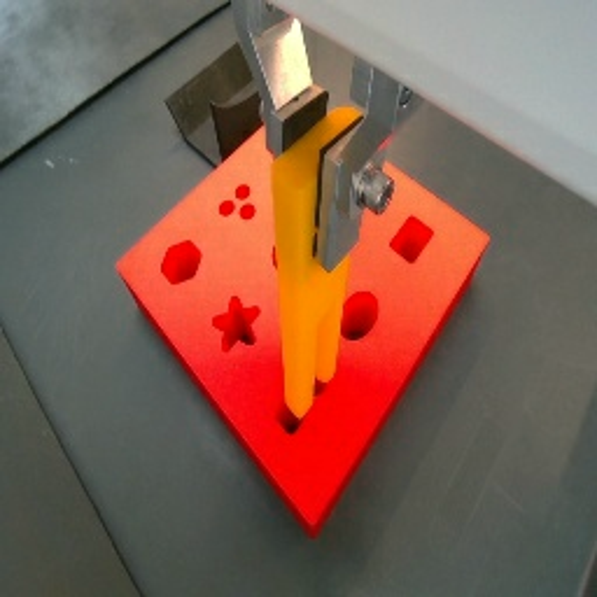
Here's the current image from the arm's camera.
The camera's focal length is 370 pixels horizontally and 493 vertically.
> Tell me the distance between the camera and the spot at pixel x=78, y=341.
34.4 cm
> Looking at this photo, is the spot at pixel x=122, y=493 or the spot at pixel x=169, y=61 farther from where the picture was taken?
the spot at pixel x=169, y=61
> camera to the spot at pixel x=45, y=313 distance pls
35.8 cm
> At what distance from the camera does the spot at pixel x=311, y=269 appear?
15.4 cm
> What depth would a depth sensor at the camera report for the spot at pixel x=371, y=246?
31.0 cm
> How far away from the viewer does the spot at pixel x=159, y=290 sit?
30.3 cm
